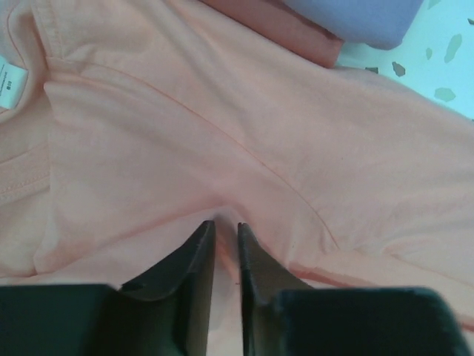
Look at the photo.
1. Figure out whether the cloth @ column 161, row 119 lies left or right of the hand.
Left.
2. Does the white care label @ column 13, row 76 lie left or right of the jaws?
Left.
3. Project the fingertip-to-cloth @ column 161, row 119 vector onto the approach axis: how long is it?
8.0cm.
4. How far in front of the tool tip does the white care label @ column 13, row 76 sit along the tool axis, ignoring sideways offset?
7.4cm.
